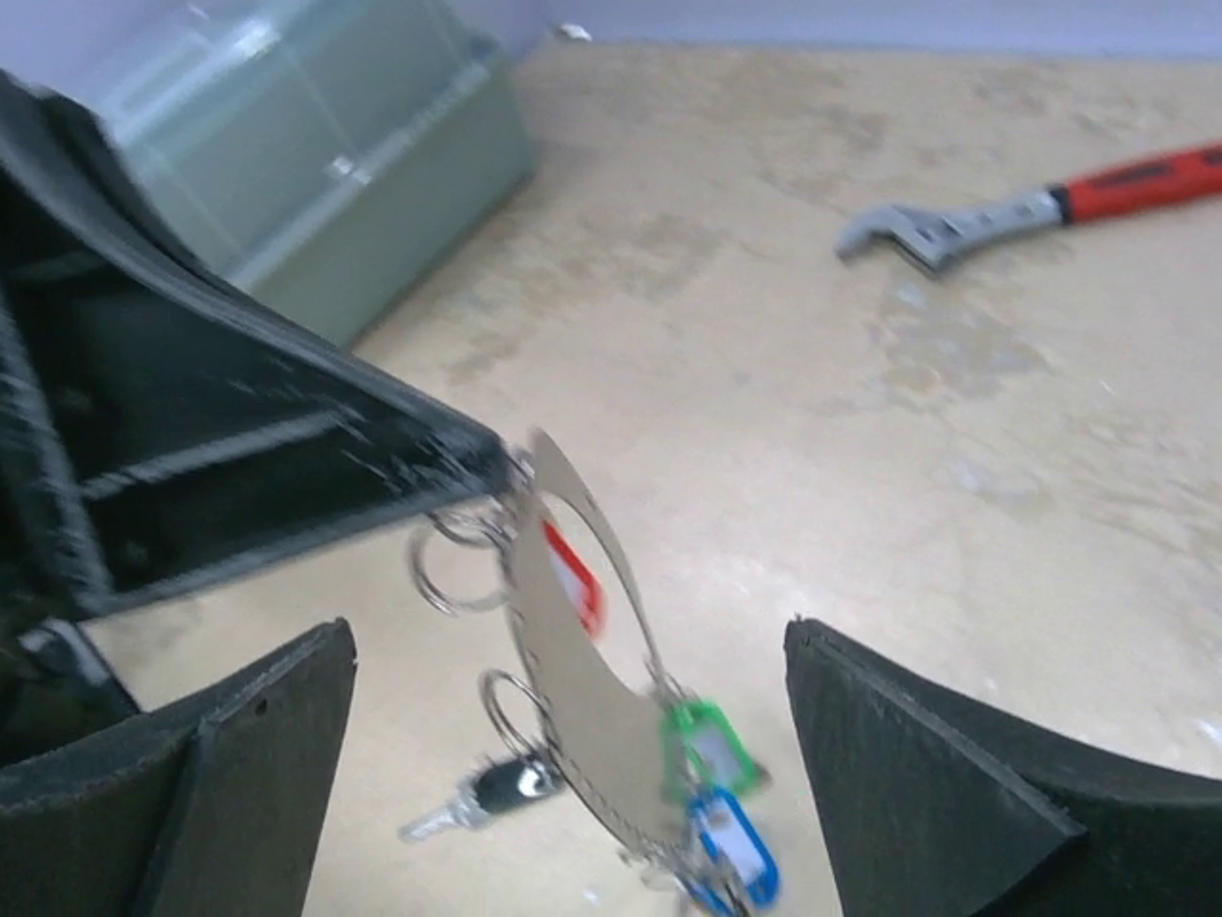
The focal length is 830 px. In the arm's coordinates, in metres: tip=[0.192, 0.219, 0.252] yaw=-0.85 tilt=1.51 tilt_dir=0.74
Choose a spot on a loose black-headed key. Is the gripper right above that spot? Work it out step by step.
Loose black-headed key: pixel (487, 788)
Where the gripper would land: (803, 905)
Error right in the image ≈ -0.137 m
Error up in the image ≈ 0.061 m
Image right, in the arm's axes = (cos(yaw), sin(yaw)) = (cos(-0.85), sin(-0.85)) = (0.660, -0.751)
Image up, in the arm's axes = (-sin(yaw), cos(yaw)) = (0.751, 0.660)
Move = error right × image right + error up × image up = -0.137 × (0.660, -0.751) + 0.061 × (0.751, 0.660) = (-0.045, 0.143) m
Goal = tip + move = (0.192, 0.219) + (-0.045, 0.143) = (0.147, 0.362) m
Distance to move = √((-0.045)² + 0.143²) = 0.150 m
Lined up (within 0.02 m)? 0.150 ≥ 0.02, so no
